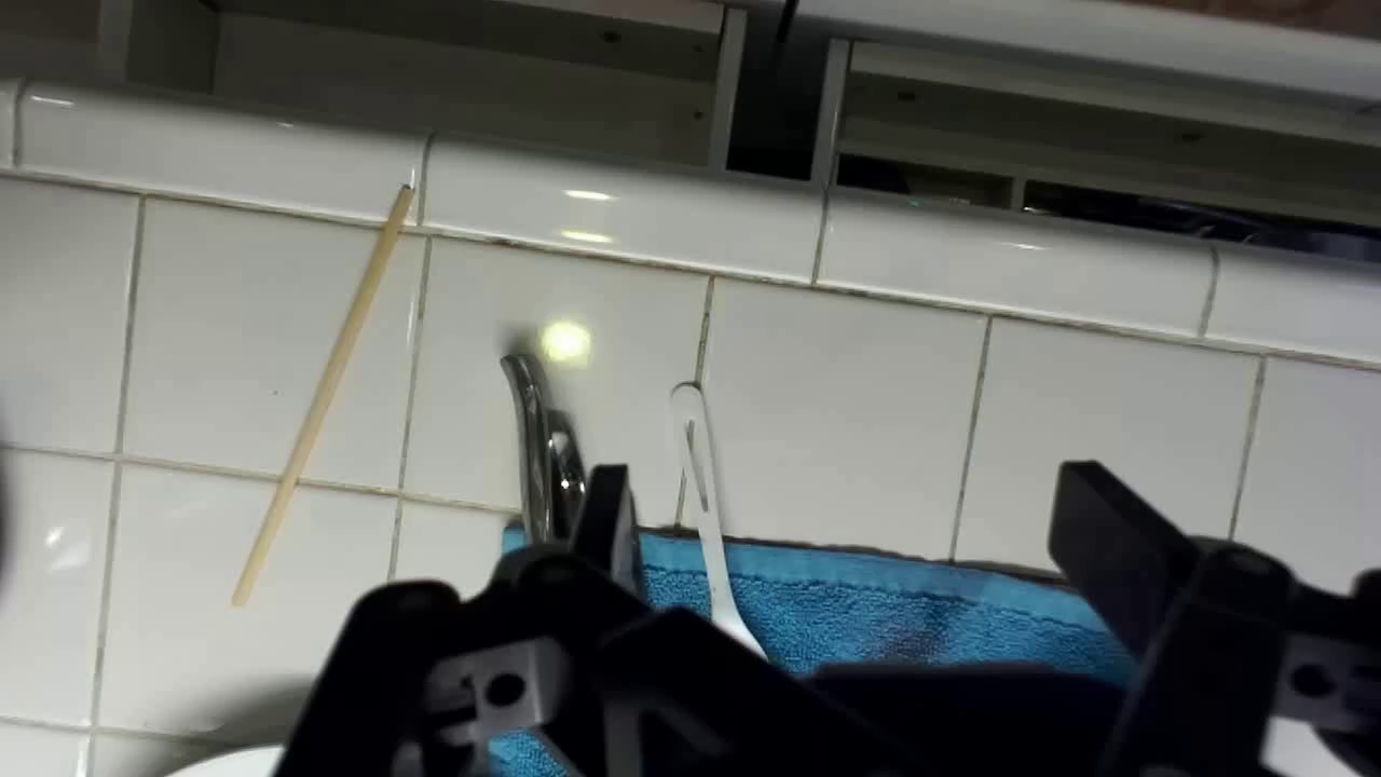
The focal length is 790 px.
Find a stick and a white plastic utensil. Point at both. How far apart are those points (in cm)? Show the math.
Stick: at (385, 241), depth ≈ 30.6 cm
White plastic utensil: at (687, 400), depth ≈ 31.0 cm
Difference across the image ≈ 13.2 cm
Depth difference = 31.0 - 30.6 = 0.4 cm
Straight-line distance = √(difference across the image² + depth difference²) = √(13.2² + 0.4²) = 13.2 cm
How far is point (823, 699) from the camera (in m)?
0.08
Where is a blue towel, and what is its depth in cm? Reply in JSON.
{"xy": [842, 608], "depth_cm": 31.4}
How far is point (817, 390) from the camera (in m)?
0.31
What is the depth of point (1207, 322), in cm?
30.9
